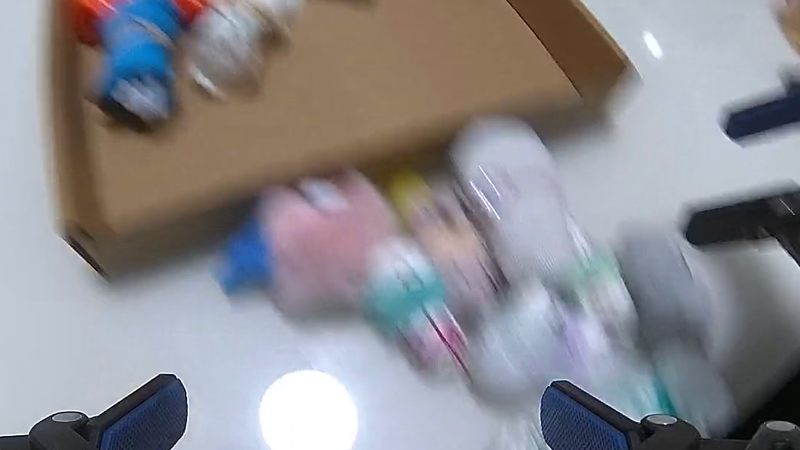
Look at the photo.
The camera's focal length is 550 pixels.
estimated width of the pink furry toy - 56 mm
depth order the cardboard tray vs the pink furry toy - farther - the cardboard tray
